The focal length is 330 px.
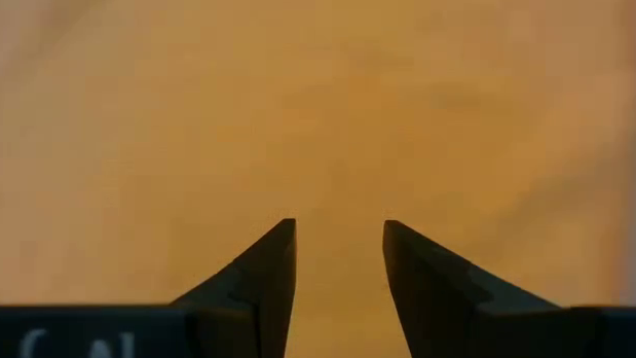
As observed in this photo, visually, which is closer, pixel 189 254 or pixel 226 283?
pixel 226 283

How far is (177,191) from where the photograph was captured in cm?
16.0

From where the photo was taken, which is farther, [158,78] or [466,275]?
[158,78]

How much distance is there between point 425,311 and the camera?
0.273 feet

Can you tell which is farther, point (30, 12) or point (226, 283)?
point (30, 12)

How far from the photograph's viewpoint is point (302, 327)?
0.141 metres

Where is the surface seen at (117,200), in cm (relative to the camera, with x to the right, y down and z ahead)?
(-10.0, 1.0, 16.3)

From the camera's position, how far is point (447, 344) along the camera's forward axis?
7.2cm

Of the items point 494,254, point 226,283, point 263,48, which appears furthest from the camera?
point 263,48

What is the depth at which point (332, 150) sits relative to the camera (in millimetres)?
153

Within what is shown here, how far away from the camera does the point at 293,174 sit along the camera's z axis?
0.154 m

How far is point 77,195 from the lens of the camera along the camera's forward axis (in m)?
0.166

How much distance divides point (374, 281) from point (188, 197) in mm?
95

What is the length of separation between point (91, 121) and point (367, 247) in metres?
0.155

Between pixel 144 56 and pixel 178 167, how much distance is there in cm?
6.6

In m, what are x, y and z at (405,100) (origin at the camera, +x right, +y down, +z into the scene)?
(0.040, -0.036, 0.153)

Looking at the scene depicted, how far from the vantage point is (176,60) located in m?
0.173

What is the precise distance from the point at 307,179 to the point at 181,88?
0.269 feet

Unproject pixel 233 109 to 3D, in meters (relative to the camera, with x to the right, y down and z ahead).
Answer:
(-0.042, -0.034, 0.164)

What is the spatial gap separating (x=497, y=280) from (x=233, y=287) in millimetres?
50

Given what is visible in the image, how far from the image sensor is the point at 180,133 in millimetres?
165

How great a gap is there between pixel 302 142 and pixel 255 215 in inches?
1.59

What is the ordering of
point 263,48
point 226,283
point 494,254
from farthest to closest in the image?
point 263,48, point 494,254, point 226,283
